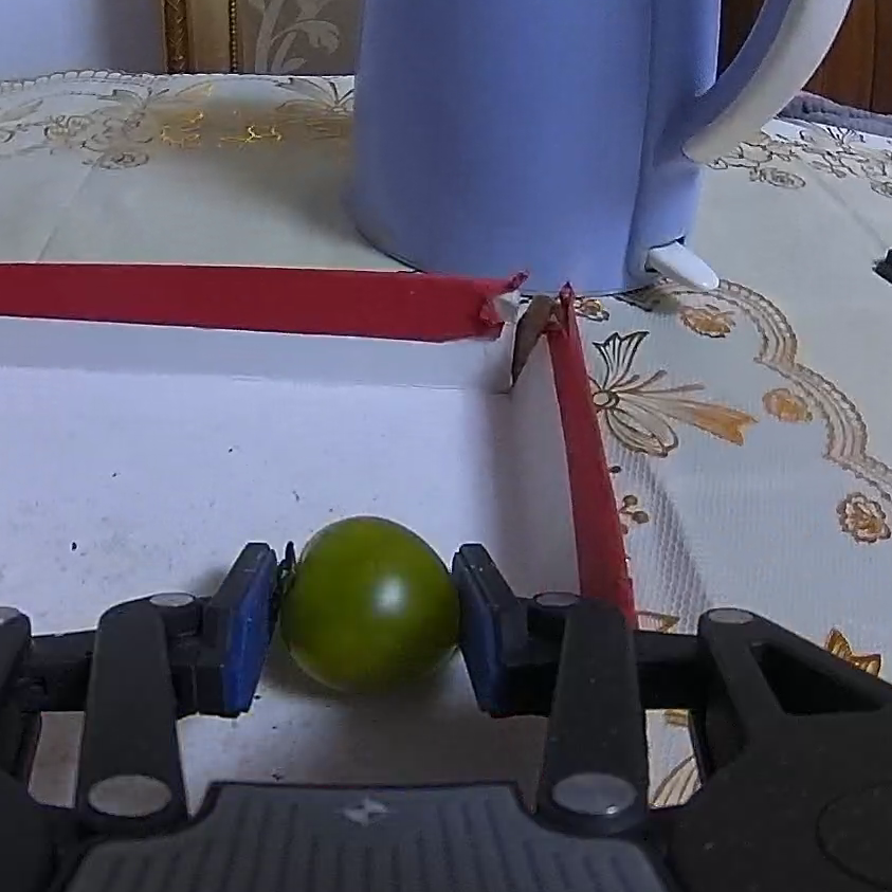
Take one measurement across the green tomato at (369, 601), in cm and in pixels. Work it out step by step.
Real size: about 3.0 cm
Edges: (369, 516), (369, 693)
Size in the image = 693 - 516 = 177 px
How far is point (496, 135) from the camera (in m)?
0.250
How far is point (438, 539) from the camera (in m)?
0.182
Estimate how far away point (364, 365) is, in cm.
22.1
